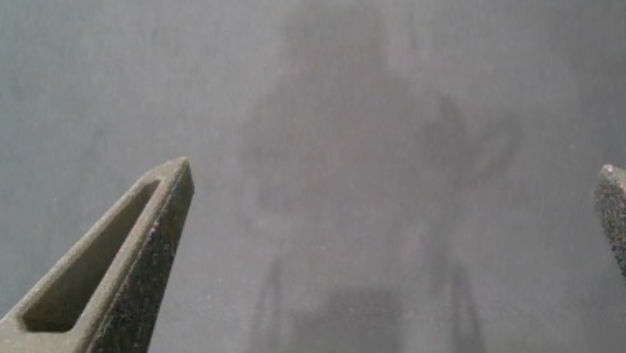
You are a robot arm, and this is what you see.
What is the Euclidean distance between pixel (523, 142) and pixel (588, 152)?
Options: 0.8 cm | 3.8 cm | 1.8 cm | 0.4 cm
3.8 cm
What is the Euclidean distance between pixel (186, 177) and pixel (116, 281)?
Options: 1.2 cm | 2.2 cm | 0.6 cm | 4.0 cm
4.0 cm
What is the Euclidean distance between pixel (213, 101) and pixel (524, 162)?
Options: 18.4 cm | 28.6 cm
18.4 cm
